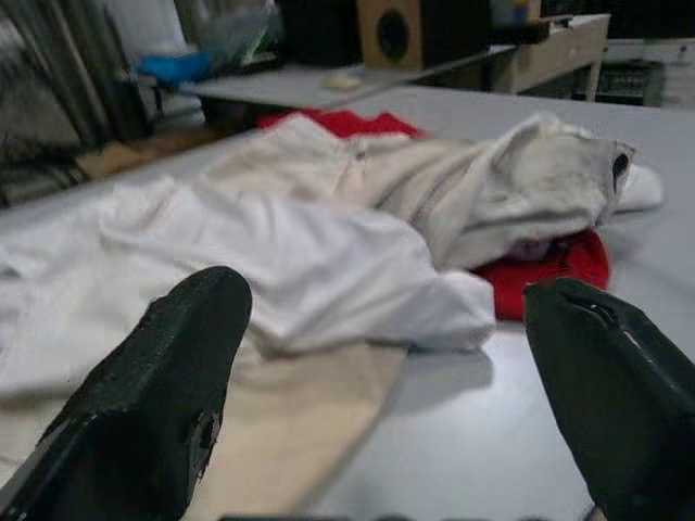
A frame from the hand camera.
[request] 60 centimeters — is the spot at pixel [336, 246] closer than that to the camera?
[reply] Yes
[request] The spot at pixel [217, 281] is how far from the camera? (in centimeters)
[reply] ~8.7 centimeters
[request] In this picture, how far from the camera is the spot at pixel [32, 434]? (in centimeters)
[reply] ~26.5 centimeters
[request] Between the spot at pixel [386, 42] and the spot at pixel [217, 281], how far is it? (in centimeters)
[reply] ~113.5 centimeters
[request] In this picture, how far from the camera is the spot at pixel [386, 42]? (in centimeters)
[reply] ~107.9 centimeters
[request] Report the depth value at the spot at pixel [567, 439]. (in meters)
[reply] ~0.085 meters
